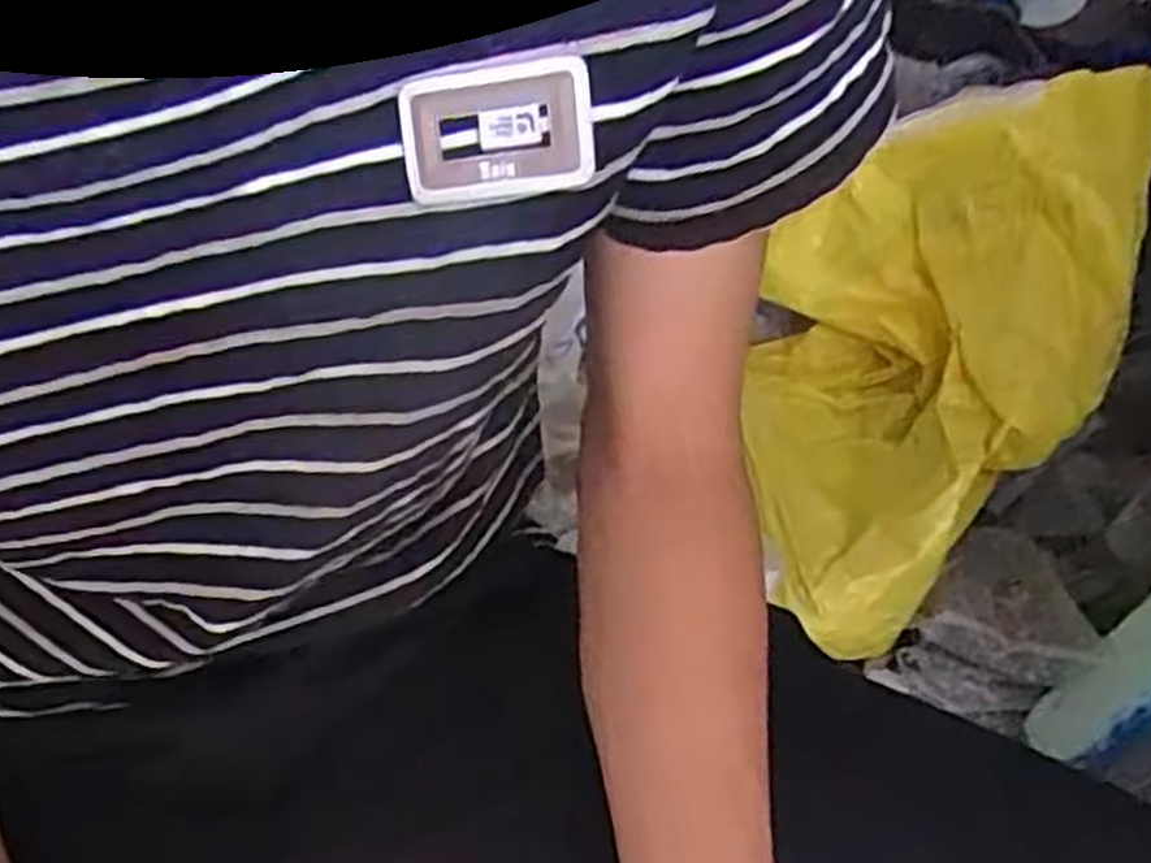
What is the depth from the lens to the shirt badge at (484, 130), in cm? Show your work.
Opposite edges: (402, 148), (593, 118)
Actual size across the view ≈ 5.1 cm
Size in pixels = √((593 - 402)² + (148 - 118)²) = 193 px
Focal length ≈ 1020 px
Distance from the camera = focal length · actual size / size in pixels = 1020 · 5.1 / 193 = 27.0 cm
